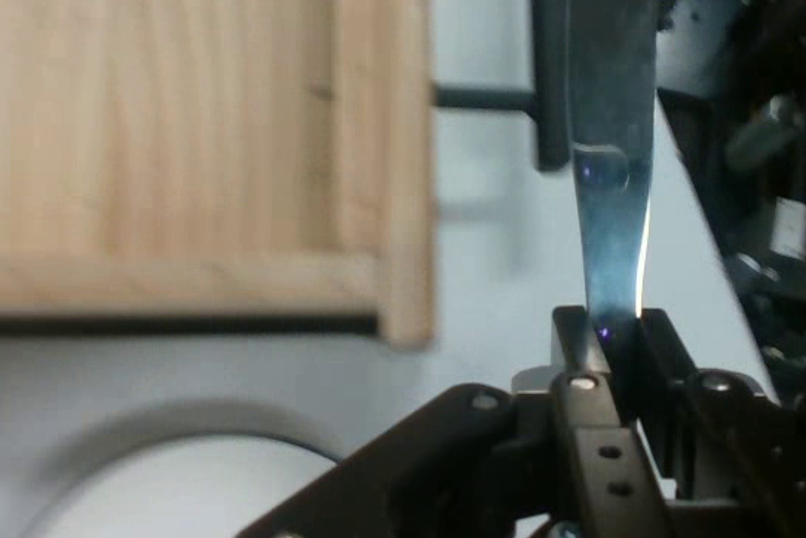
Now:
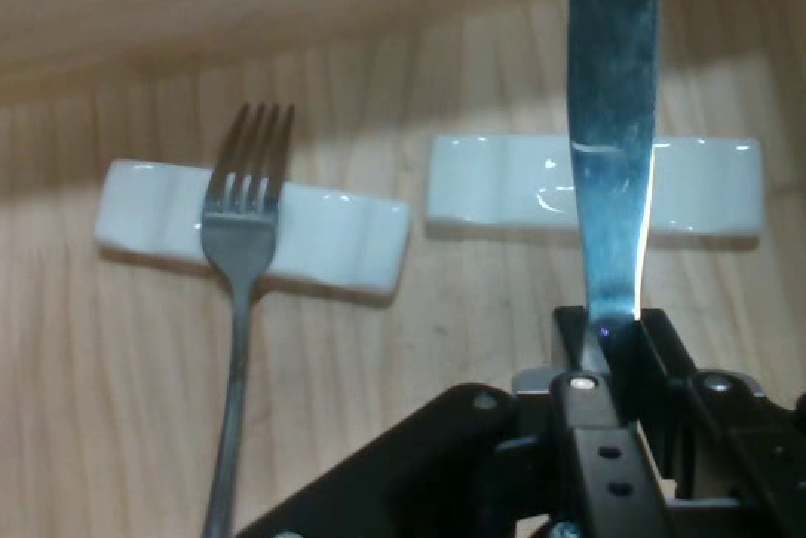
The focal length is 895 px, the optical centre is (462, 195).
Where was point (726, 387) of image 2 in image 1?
on the gripper
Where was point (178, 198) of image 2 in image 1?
out of view
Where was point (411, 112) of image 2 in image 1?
out of view
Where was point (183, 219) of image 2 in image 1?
out of view
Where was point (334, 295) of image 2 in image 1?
out of view
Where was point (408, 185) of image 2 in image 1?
out of view
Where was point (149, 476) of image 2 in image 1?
out of view
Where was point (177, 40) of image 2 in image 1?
out of view
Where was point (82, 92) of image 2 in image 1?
out of view
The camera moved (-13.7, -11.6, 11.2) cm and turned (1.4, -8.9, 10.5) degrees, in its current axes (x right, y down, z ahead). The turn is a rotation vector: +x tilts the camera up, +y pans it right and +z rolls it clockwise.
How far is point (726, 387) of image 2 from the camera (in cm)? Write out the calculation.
Same point in image 1: it moves with the camera, so can't triangulate
Estimated depth: about 13.7 cm
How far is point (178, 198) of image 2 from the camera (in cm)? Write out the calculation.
Same point in image 1: out of view, so can't triangulate
Estimated depth: about 32.3 cm
